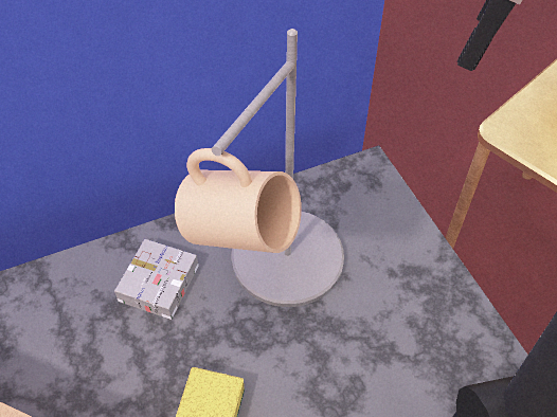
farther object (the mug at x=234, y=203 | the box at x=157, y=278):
the box
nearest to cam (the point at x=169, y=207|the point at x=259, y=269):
the point at x=259, y=269
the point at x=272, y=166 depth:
104.4 centimeters
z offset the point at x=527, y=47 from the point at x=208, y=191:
169.1 centimeters
